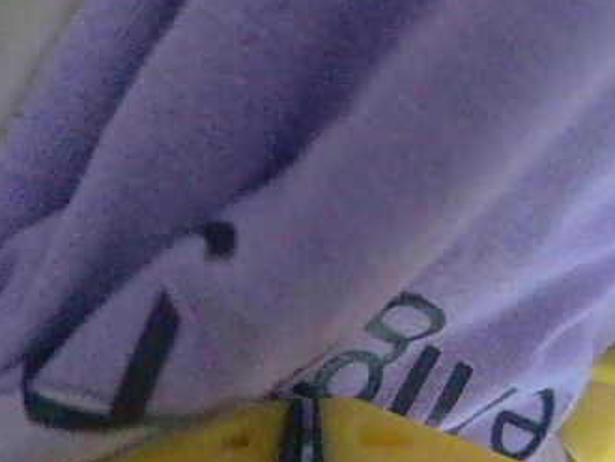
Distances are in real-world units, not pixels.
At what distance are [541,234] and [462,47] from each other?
4.2 cm

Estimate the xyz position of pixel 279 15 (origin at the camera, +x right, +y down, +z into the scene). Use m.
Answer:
(-0.003, -0.019, 0.065)

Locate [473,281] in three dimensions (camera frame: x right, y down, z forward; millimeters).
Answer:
(23, 7, 103)

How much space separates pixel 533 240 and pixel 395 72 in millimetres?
44

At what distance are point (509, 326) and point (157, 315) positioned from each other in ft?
0.212

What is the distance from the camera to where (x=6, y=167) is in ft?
0.196

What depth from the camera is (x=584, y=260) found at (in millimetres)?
120

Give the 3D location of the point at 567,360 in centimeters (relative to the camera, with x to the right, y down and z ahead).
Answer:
(4.7, 2.3, 13.6)

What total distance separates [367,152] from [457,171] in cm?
1.1

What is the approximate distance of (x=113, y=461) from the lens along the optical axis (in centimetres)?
7.4

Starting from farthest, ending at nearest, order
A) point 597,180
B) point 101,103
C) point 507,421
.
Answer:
point 507,421
point 597,180
point 101,103

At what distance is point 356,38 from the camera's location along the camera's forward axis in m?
0.070

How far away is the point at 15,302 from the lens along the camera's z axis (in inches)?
2.57

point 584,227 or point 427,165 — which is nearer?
point 427,165

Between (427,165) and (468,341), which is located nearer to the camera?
(427,165)

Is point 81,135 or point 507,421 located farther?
point 507,421

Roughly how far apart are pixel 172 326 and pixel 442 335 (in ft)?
0.155

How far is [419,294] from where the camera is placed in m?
0.098

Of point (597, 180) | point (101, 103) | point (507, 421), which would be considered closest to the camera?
point (101, 103)

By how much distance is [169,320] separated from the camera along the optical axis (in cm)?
7.1

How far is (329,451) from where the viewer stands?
3.00 inches

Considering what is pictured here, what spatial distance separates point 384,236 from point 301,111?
16 mm

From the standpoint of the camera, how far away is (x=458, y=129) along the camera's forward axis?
0.076 m
